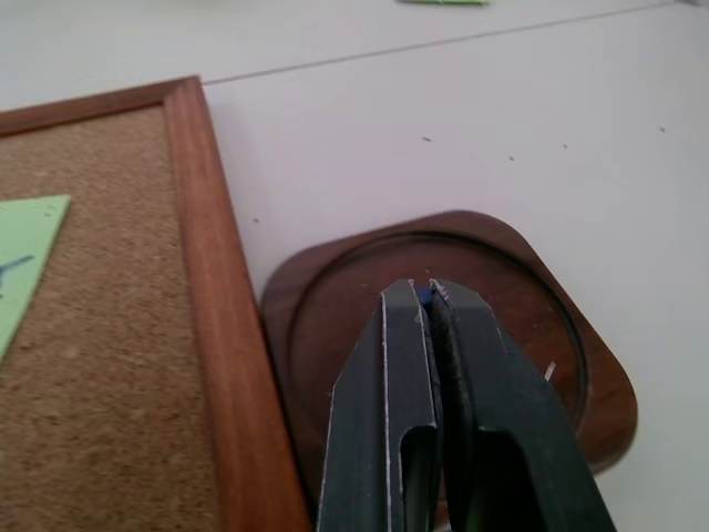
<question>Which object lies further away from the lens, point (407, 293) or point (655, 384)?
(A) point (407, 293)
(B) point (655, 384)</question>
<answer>(B)</answer>
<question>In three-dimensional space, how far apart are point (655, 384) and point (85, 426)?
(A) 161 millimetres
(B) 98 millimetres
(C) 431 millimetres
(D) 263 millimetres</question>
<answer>(A)</answer>
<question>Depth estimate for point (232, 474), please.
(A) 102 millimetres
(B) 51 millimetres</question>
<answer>(A)</answer>
